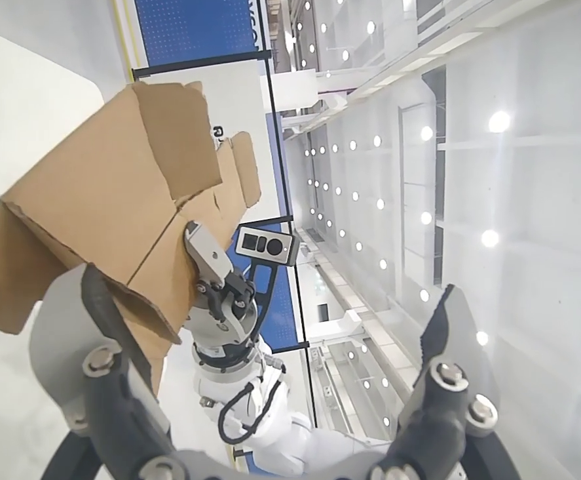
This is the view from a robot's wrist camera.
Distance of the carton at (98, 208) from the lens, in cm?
14 centimetres
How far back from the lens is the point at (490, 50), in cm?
371 centimetres
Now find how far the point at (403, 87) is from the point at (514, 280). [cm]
336 centimetres
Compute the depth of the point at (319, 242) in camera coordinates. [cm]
747 centimetres
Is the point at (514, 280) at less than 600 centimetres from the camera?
yes
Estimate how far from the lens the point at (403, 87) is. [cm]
520 centimetres
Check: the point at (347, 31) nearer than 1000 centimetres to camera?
yes
